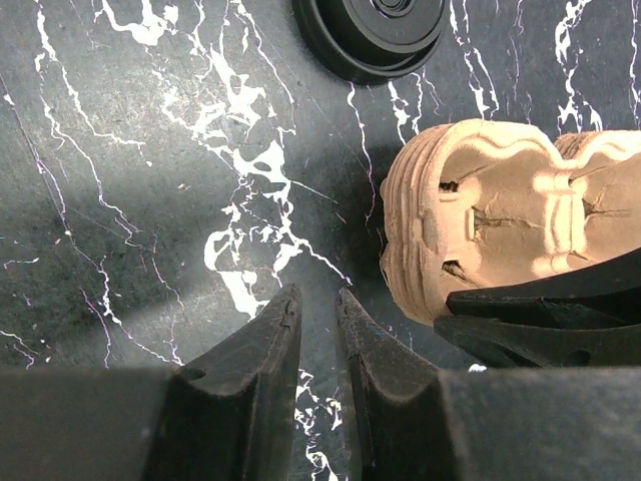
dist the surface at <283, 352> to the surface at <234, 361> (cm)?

1.7 centimeters

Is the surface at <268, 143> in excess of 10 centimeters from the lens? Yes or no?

yes

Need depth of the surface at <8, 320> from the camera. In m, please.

0.189 meters

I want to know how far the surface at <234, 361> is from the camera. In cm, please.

8.2 centimeters

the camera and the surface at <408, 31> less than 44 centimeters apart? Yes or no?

yes

